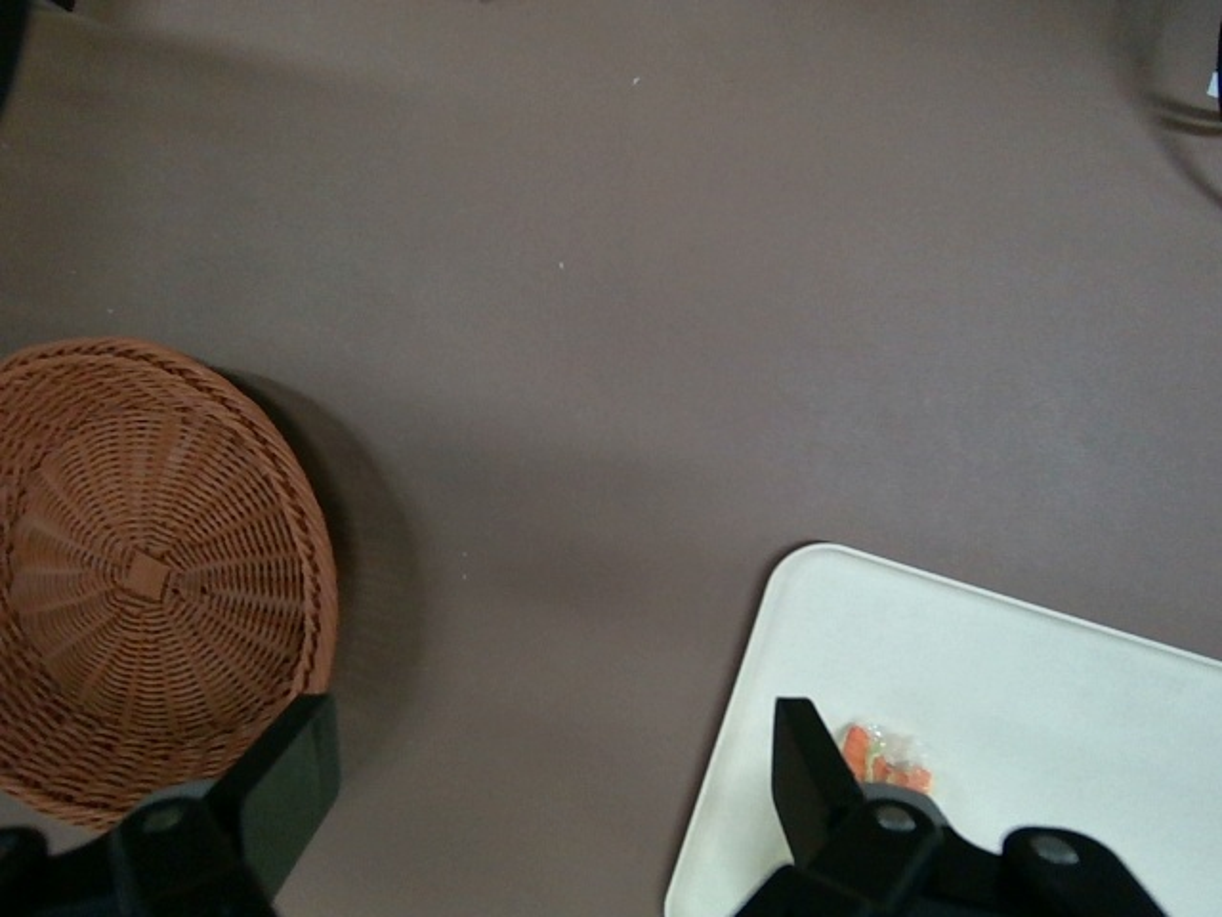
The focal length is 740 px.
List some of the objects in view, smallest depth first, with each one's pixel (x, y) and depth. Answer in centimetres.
- white tray: [1026, 715], 41.2 cm
- orange wrapped candy: [875, 755], 42.0 cm
- brown wicker basket: [168, 574], 46.3 cm

